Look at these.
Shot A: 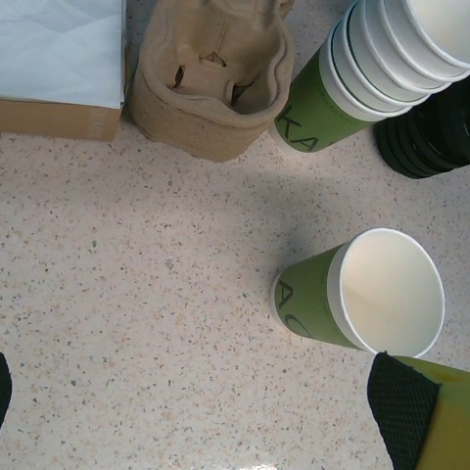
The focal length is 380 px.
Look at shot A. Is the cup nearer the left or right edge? right
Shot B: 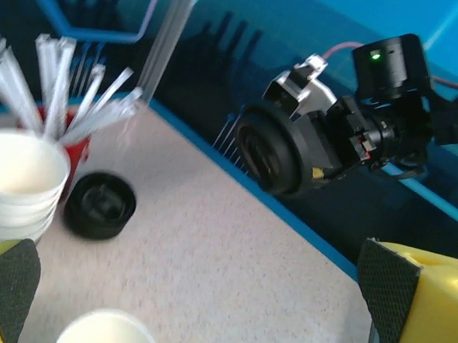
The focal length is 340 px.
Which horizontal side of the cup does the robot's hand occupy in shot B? right
